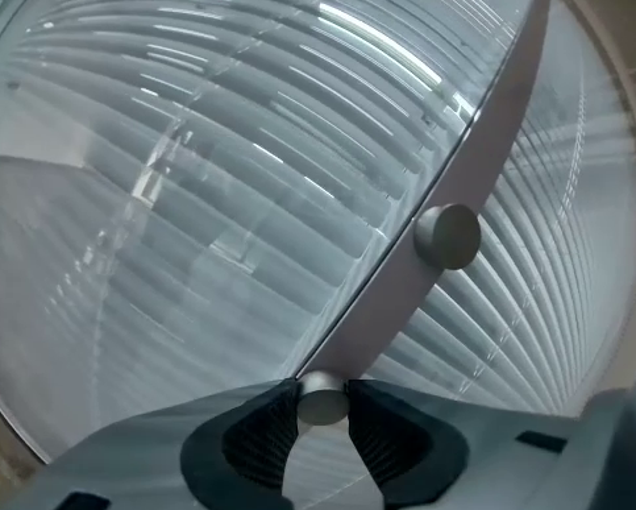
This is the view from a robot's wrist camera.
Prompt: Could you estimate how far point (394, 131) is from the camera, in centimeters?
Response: 11.0 cm

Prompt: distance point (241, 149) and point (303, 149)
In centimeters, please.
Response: 3.4 cm

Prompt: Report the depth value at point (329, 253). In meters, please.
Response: 0.114 m

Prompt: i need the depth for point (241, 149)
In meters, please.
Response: 0.101 m

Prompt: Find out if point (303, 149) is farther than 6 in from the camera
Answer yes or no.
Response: No

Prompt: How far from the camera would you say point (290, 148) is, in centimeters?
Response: 10.4 cm

